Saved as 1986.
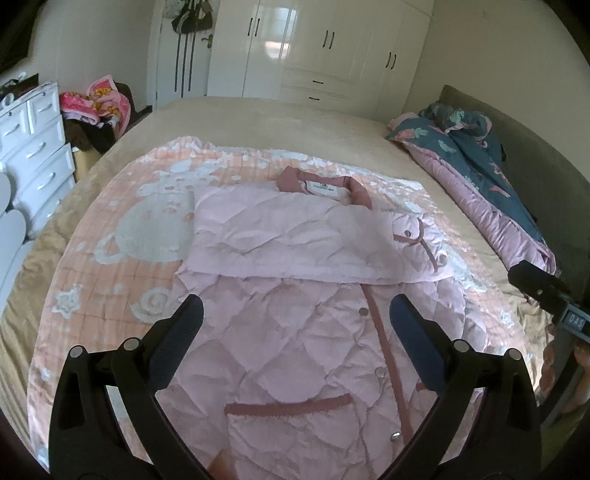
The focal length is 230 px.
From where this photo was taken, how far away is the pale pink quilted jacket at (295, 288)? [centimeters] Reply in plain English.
Around 31.6 cm.

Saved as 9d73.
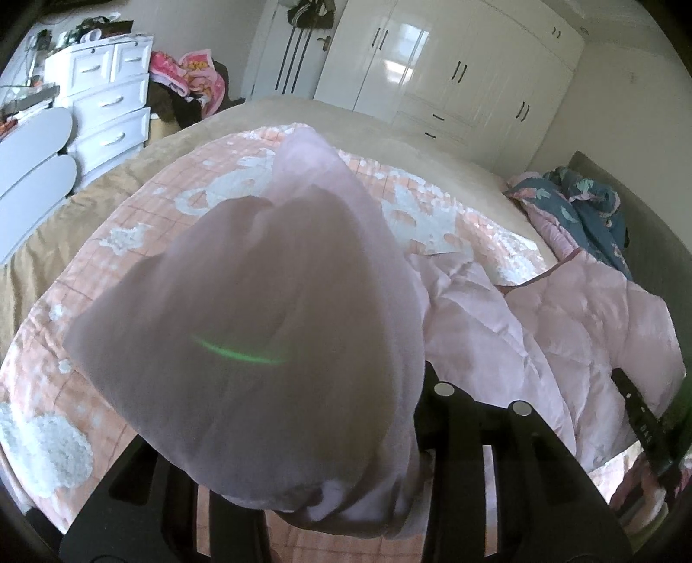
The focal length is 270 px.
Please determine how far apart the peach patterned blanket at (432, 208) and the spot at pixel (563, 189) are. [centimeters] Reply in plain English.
108.3 cm or so.

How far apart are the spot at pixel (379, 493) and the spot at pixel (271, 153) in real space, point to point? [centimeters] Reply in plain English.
Looks like 59.0 cm.

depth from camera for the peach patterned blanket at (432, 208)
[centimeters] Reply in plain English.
The peach patterned blanket at (432, 208) sits about 60.0 cm away.

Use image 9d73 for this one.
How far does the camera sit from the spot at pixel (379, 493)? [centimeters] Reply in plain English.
The spot at pixel (379, 493) sits about 5.0 cm away.

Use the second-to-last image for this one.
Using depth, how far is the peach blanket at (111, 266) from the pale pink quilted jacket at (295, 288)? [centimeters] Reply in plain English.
30.3 cm

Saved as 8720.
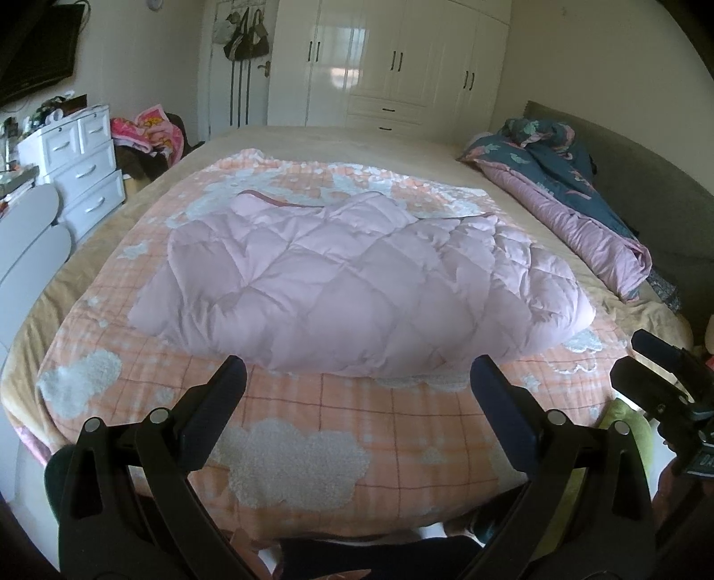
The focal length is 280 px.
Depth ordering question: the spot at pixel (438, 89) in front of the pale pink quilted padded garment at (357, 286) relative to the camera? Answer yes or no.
No.

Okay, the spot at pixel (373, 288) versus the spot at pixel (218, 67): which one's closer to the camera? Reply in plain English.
Going with the spot at pixel (373, 288).

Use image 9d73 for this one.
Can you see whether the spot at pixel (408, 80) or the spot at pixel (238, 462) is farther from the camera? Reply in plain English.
The more distant is the spot at pixel (408, 80).

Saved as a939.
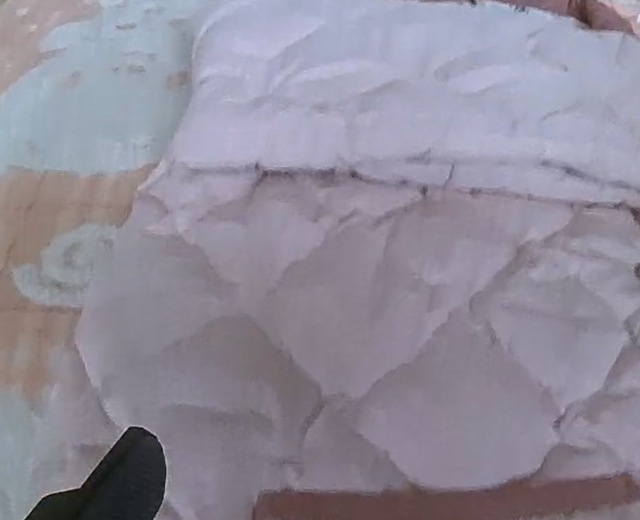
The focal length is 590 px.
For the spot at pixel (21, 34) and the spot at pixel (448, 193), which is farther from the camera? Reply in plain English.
The spot at pixel (21, 34) is more distant.

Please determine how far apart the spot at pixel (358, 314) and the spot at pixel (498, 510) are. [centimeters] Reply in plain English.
Around 10.0 cm.

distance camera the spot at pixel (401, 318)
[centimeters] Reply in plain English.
It's 24.4 cm away.

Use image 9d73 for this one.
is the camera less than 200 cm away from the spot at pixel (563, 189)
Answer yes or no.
Yes.

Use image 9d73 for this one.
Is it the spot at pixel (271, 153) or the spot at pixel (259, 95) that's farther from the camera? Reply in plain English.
Probably the spot at pixel (259, 95).

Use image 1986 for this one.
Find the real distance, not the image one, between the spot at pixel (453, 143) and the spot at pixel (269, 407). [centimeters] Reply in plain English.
roughly 136.8 cm

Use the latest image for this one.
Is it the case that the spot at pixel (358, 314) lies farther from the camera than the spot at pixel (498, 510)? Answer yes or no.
Yes.

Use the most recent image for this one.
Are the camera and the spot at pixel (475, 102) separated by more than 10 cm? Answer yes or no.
Yes.

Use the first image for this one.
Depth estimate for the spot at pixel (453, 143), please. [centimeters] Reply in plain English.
It's 95.4 cm away.

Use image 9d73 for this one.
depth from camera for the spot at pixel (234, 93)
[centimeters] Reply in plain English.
That's 228.9 cm.

